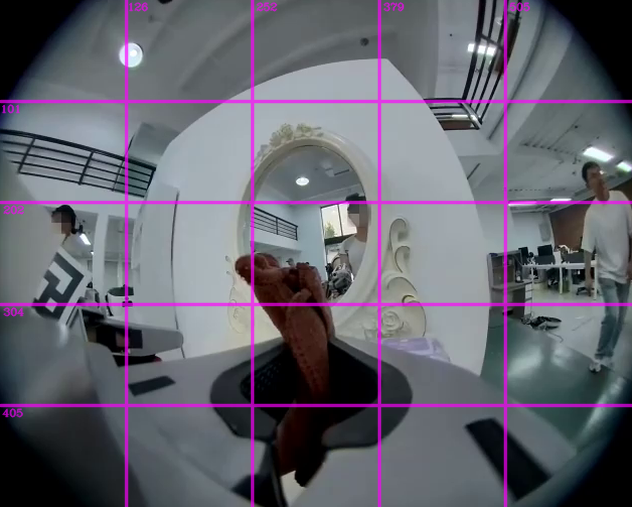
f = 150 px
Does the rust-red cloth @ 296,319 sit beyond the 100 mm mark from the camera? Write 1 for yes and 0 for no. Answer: 0
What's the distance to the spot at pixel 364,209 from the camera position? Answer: It's about 351 mm away.
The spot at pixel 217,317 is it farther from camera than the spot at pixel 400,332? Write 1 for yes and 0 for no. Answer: 1
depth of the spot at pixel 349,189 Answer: 385 mm.
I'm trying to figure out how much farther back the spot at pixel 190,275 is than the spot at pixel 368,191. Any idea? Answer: It's 402 mm deeper.
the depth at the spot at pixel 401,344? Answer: I'd estimate 237 mm.
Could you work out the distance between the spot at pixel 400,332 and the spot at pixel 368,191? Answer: Approximately 326 mm.
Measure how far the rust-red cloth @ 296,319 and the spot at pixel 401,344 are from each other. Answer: Around 263 mm, point to point.
